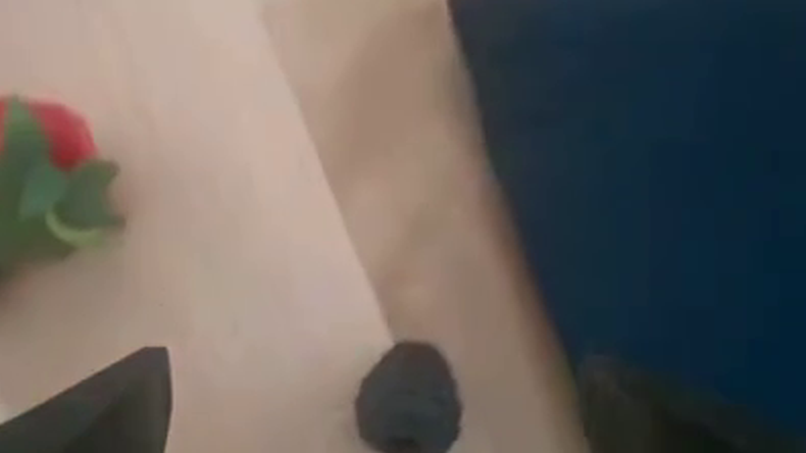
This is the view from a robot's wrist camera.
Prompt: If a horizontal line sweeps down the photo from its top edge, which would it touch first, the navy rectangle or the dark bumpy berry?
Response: The navy rectangle

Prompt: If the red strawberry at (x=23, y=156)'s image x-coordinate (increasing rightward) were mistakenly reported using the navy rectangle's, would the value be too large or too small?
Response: Too large

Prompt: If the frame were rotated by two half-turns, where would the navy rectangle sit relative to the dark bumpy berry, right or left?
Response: Right

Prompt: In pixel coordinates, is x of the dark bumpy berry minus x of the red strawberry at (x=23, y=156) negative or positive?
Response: Positive

